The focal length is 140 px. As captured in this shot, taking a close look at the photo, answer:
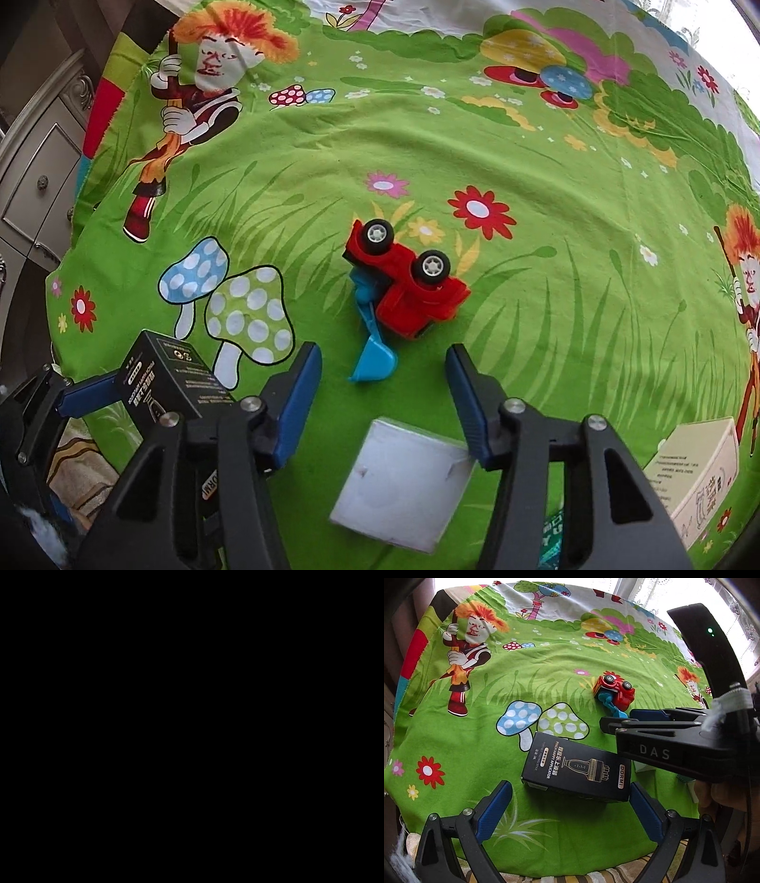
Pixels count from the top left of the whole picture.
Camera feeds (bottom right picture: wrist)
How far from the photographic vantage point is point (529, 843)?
0.099 m

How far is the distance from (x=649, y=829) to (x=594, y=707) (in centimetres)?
15.2

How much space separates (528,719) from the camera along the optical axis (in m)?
0.152

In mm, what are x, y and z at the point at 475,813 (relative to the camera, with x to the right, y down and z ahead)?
(-58, 44, 66)

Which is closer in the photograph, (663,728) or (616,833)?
(663,728)

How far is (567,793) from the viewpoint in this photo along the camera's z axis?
0.106 m

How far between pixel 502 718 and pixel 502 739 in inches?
1.06

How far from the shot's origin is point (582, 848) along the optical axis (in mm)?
106

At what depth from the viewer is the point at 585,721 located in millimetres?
169

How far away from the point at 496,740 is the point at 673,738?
0.145 meters

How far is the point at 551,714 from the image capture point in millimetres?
161

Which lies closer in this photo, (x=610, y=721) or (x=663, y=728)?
(x=663, y=728)

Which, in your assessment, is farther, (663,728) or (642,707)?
(642,707)

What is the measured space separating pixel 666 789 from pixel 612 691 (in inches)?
5.70

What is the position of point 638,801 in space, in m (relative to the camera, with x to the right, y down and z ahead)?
(0.050, 0.045, 0.090)

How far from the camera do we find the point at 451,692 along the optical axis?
0.126 m

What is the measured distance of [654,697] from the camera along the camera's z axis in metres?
0.227
